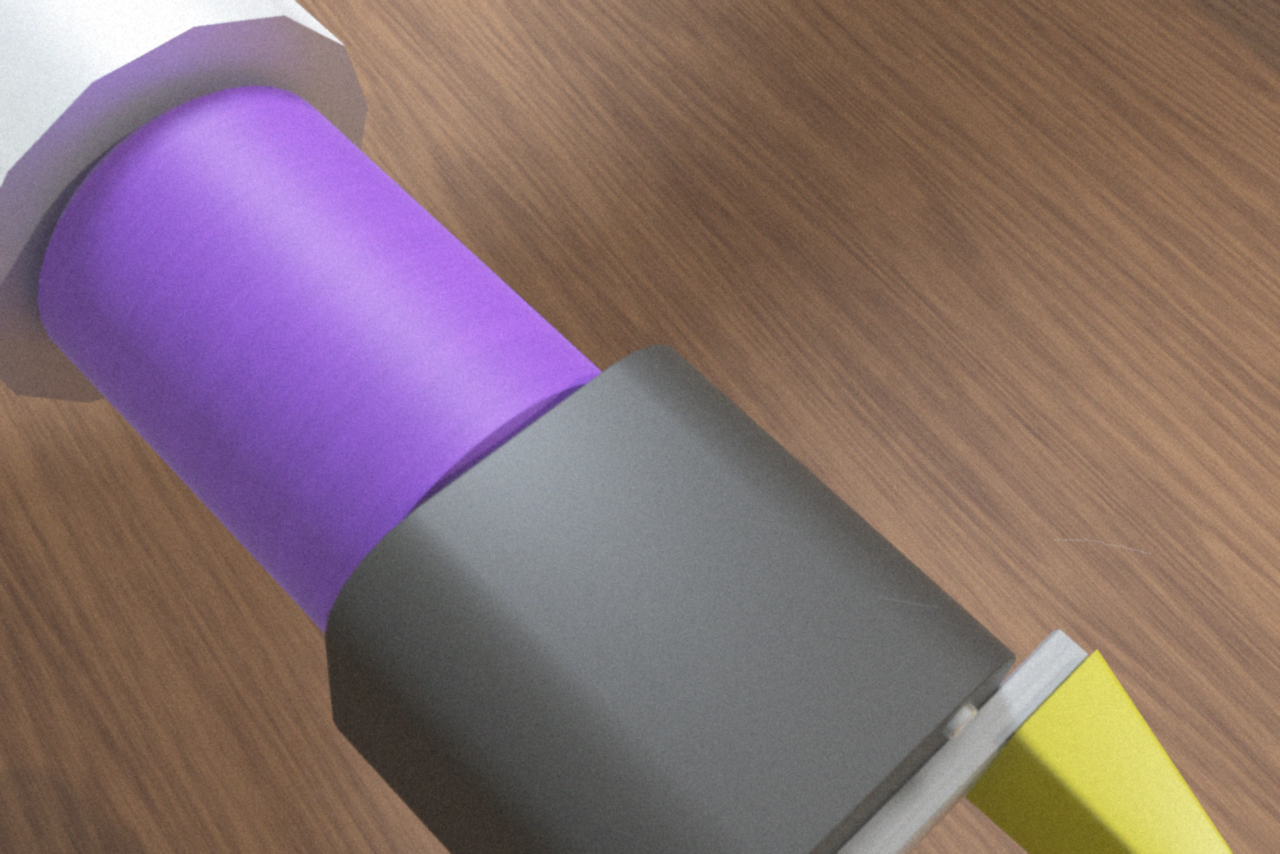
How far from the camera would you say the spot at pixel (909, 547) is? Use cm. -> 36.3 cm
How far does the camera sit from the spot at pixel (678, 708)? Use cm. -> 19.5 cm
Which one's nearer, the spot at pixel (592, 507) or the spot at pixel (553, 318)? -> The spot at pixel (592, 507)
